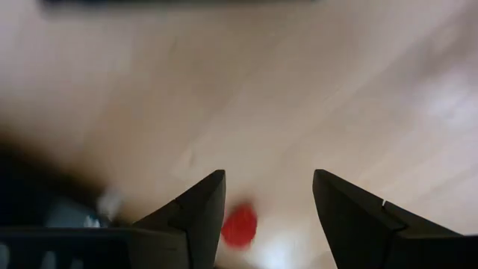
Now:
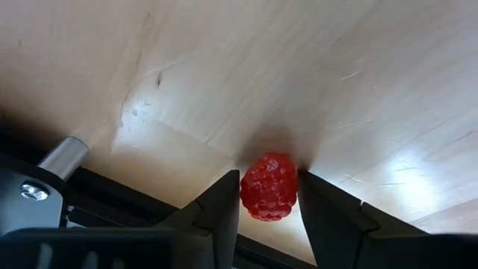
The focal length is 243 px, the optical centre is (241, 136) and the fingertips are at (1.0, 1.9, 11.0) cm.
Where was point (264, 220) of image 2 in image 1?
[235, 246]
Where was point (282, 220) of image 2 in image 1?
[249, 248]
